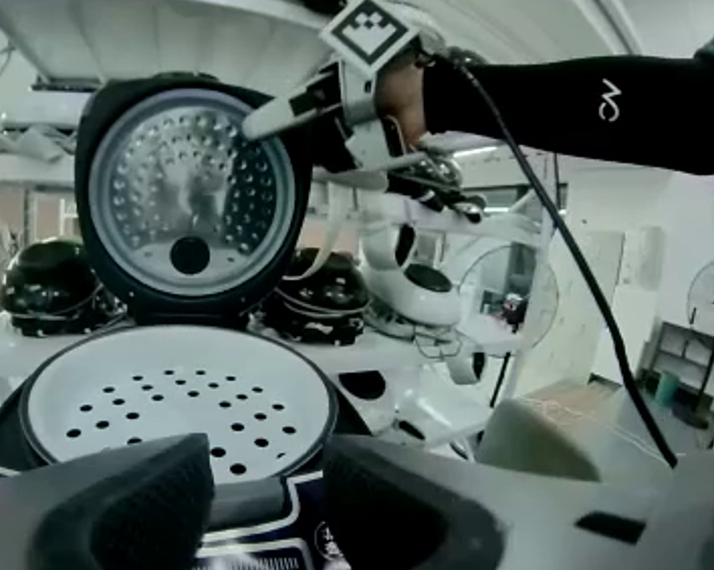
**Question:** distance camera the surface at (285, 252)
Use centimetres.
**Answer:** Maybe 35.4 cm.

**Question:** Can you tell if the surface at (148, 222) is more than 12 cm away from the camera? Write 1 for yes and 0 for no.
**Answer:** 1

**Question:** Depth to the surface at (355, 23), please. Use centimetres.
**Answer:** I'd say 22.6 cm.

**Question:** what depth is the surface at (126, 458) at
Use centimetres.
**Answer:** Its depth is about 5.6 cm.

